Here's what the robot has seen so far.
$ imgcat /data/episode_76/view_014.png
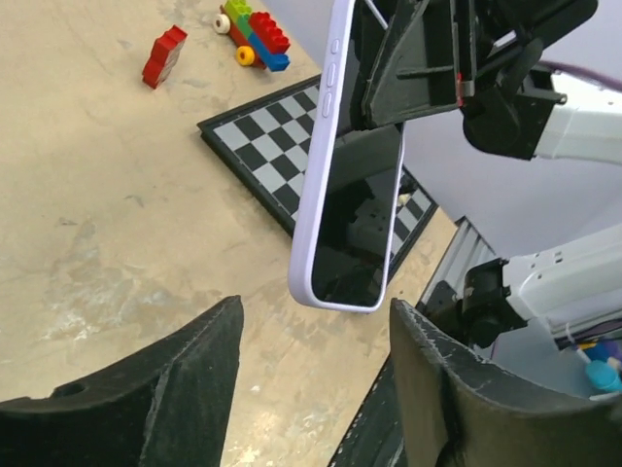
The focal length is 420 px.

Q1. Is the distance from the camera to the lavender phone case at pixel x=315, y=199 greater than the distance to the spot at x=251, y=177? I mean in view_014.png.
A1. nope

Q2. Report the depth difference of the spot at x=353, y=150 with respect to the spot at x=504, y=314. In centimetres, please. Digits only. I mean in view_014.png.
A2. -28.2

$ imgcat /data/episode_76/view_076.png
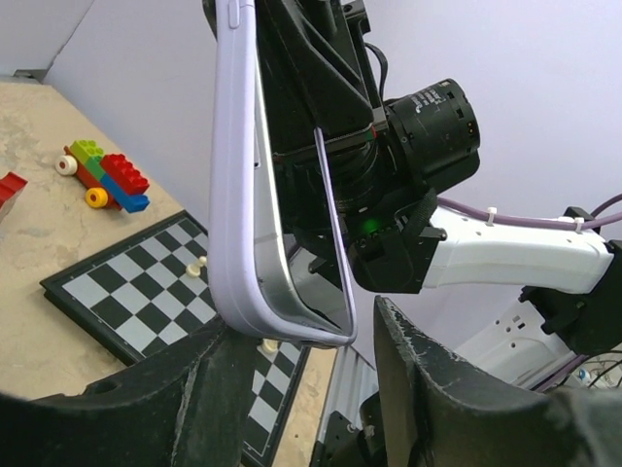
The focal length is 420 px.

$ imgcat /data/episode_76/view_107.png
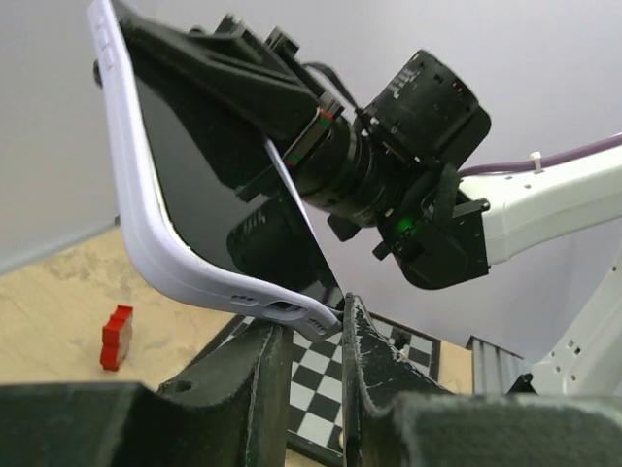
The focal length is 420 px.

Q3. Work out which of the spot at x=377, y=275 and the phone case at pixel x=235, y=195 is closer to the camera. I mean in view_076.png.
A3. phone case at pixel x=235, y=195

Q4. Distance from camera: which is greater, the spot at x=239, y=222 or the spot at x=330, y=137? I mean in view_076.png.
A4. spot at x=330, y=137

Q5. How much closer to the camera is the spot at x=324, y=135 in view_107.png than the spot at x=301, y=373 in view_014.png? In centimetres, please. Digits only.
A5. 25.4

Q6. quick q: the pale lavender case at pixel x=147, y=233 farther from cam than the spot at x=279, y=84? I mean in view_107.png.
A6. nope

